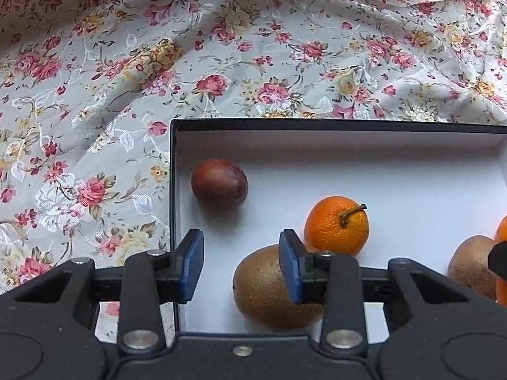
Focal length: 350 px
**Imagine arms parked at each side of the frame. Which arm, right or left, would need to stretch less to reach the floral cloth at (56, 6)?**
left

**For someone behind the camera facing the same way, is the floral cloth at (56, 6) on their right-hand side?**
no

